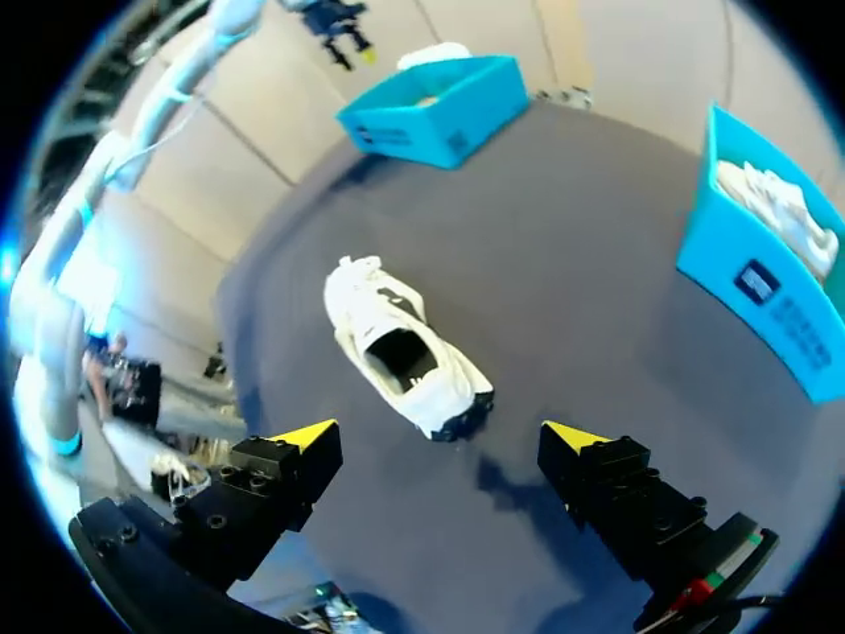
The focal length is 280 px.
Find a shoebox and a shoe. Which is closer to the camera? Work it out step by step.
Shoebox: pixel (436, 111), depth ~ 35.7 cm
Shoe: pixel (367, 340), depth ~ 25.2 cm
Compare the depths: 25.2 < 35.7
Closer to the camera: shoe
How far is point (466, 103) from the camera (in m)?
0.381
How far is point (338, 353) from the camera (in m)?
0.400
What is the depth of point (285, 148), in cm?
116.3
